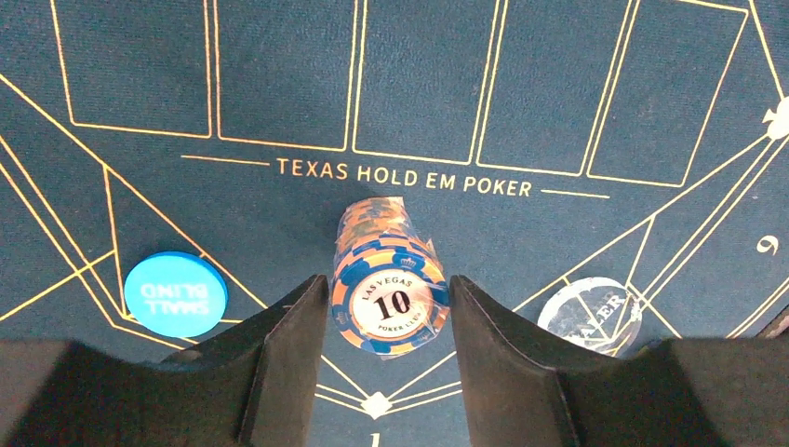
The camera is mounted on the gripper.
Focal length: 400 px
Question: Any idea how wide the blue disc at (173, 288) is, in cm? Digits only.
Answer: 5

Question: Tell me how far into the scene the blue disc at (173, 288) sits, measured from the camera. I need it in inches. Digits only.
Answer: 8

